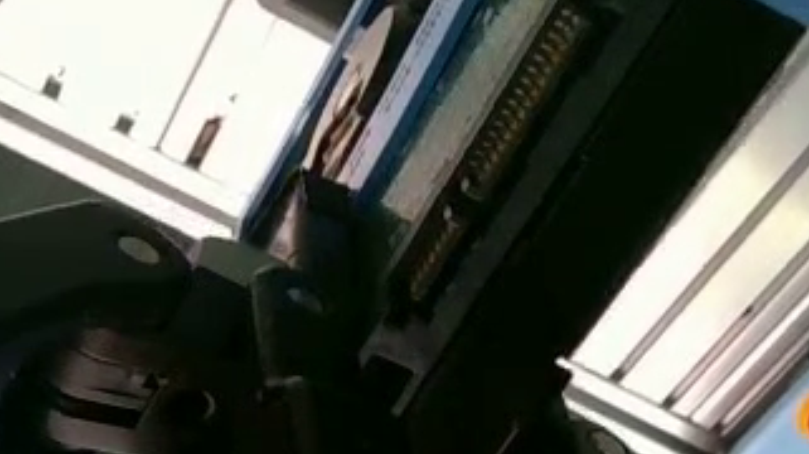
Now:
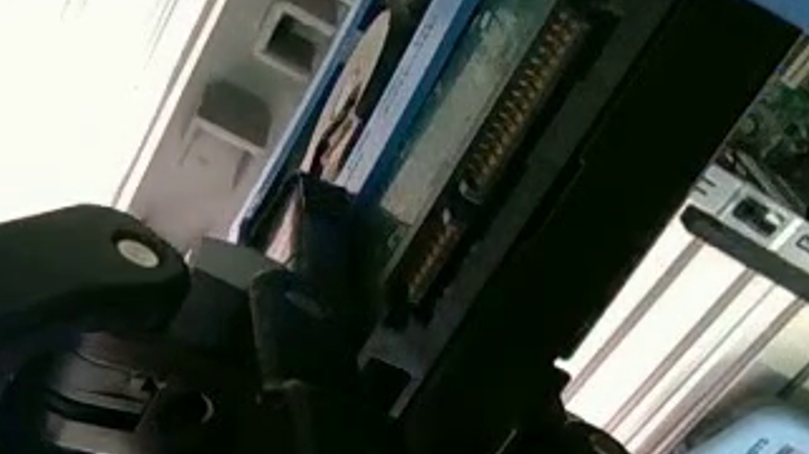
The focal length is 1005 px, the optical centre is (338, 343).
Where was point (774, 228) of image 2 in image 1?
out of view
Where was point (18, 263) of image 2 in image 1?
on the gripper
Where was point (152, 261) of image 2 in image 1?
on the gripper
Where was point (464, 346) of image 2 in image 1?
moved
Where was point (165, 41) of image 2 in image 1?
out of view
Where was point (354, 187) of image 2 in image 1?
moved
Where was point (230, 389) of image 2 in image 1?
on the gripper
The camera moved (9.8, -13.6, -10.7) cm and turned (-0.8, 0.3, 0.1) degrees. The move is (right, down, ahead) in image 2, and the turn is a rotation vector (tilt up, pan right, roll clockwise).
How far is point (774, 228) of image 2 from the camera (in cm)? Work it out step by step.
Match in image 1: out of view, so can't triangulate
Depth ≈ 36.9 cm
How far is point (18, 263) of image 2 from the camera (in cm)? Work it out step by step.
Match in image 1: it moves with the camera, so can't triangulate
Depth ≈ 9.9 cm
